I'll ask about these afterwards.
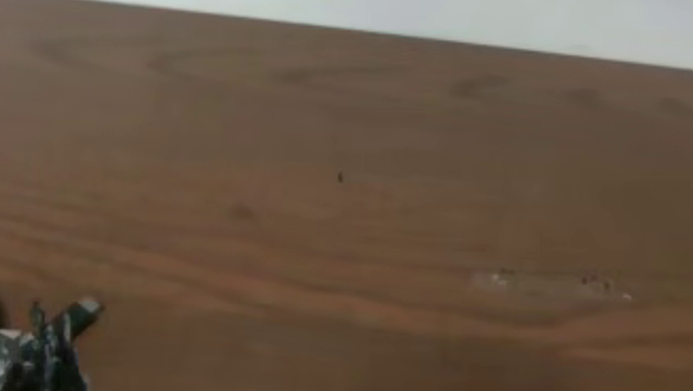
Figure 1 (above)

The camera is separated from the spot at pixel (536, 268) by 0.364 meters.
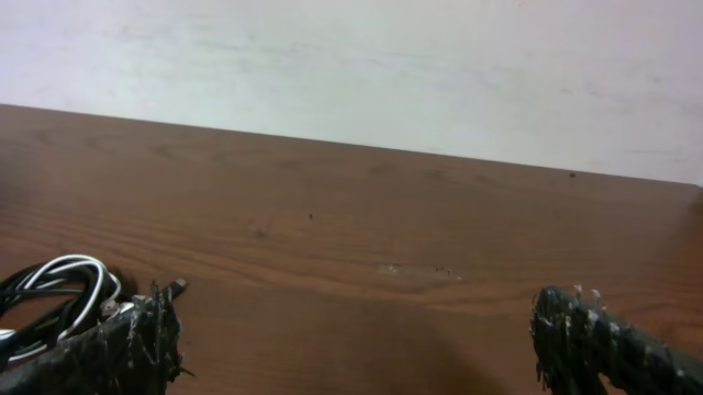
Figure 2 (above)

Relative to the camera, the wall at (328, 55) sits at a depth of 0.552 meters.
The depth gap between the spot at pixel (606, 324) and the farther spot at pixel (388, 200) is 0.402 meters.
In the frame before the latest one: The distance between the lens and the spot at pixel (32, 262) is 0.360 meters.
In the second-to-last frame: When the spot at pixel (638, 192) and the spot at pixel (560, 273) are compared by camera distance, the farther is the spot at pixel (638, 192).
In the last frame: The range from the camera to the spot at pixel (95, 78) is 0.596 meters.
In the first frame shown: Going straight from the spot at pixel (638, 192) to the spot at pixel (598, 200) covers 0.031 meters.
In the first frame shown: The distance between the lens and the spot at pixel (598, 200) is 0.416 meters.
